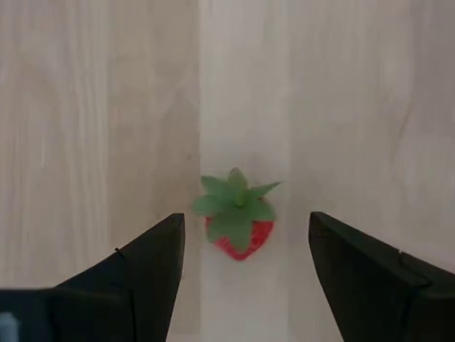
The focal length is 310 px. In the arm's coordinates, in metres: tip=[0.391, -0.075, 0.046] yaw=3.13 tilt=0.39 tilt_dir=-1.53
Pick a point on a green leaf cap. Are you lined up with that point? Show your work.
Green leaf cap: pixel (236, 220)
Where the gripper would land: (240, 215)
Offset right in the picture ≈ -0.002 m
Offset up in the picture ≈ -0.003 m
Picture right, in the arm's axes = (cos(yaw), sin(yaw)) = (cos(3.13), sin(3.13)) = (-1.000, 0.012)
Picture up, in the arm's axes = (-sin(yaw), cos(yaw)) = (-0.012, -1.000)
Move = offset right · picture right + offset up · picture up = -0.002 · (-1.000, 0.012) + (-0.003) · (-0.012, -1.000) = (0.002, 0.003) m
Target = tip + move = (0.391, -0.075) + (0.002, 0.003) = (0.393, -0.072) m
Length of the move = √(0.002² + 0.003²) = 0.004 m
Lined up (within 0.02 m)? 0.004 < 0.02, so yes
